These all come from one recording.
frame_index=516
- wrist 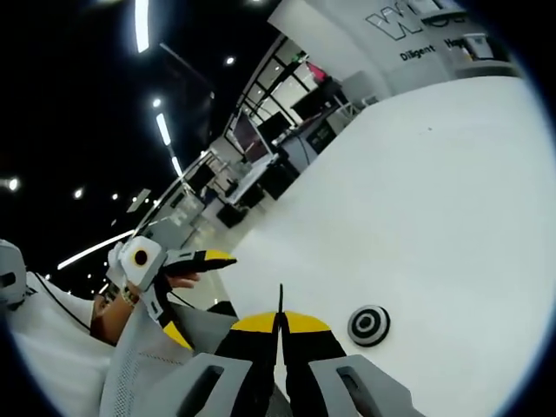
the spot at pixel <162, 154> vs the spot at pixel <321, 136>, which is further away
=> spot at pixel <162, 154>
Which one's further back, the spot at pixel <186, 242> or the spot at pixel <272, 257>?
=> spot at pixel <186, 242>
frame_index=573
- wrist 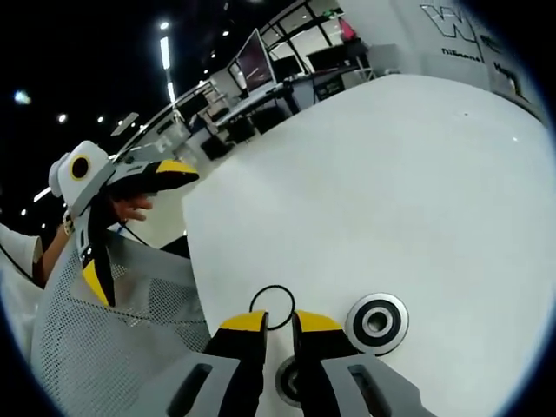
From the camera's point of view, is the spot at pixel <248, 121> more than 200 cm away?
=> Yep.
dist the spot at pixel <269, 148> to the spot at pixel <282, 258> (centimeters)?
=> 30
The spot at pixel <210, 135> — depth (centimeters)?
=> 307
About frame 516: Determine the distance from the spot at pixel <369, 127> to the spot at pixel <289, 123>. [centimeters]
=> 233
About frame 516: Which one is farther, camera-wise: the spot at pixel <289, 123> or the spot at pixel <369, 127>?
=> spot at pixel <289, 123>
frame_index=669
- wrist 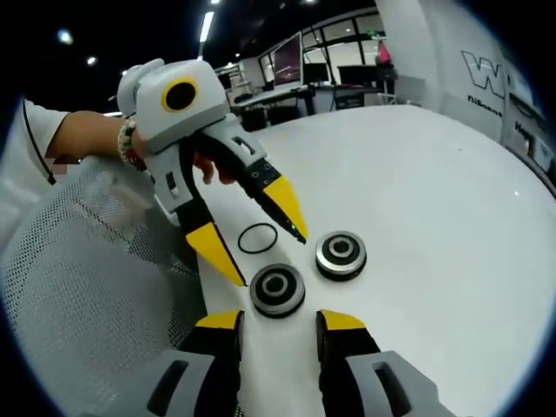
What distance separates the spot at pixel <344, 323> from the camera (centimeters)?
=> 8
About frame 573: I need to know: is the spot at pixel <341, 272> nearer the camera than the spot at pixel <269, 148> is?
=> Yep.
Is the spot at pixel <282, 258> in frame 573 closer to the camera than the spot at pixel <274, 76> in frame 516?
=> Yep.
